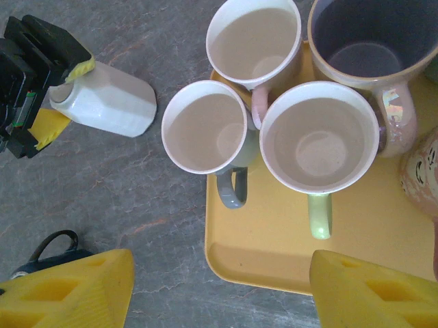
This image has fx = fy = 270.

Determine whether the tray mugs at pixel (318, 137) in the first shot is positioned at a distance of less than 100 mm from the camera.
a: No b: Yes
a

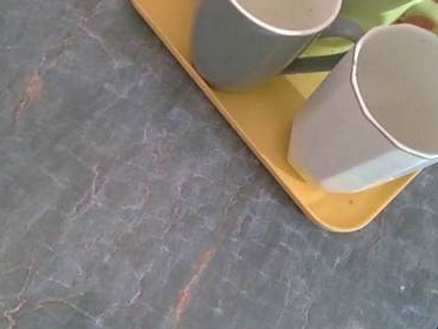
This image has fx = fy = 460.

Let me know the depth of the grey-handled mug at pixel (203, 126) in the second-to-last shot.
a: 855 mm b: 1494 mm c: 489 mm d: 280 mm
d

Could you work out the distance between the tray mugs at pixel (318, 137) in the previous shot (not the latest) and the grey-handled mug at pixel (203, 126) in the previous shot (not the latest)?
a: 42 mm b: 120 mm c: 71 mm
b

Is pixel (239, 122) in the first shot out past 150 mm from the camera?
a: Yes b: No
a

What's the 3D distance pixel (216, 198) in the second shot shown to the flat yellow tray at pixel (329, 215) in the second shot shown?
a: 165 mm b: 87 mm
b

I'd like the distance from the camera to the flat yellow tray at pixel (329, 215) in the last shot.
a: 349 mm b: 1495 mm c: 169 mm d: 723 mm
a

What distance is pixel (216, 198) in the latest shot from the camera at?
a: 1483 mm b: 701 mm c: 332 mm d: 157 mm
c

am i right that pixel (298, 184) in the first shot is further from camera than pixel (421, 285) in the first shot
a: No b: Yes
b

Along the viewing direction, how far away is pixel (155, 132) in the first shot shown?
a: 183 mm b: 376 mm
b

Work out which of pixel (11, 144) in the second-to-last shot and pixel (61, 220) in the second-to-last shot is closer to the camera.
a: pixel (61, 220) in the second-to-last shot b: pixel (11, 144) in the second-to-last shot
b

